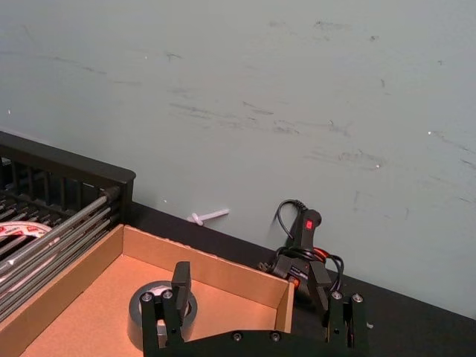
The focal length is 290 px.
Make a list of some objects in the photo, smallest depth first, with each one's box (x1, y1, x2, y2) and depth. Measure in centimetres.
- gray tape roll: [127, 280, 198, 350], 24.3 cm
- cardboard box: [0, 225, 294, 357], 26.7 cm
- black power tool: [258, 199, 344, 318], 32.6 cm
- black rack with metal rods: [0, 132, 135, 321], 34.5 cm
- white plastic anchor: [187, 209, 229, 226], 42.6 cm

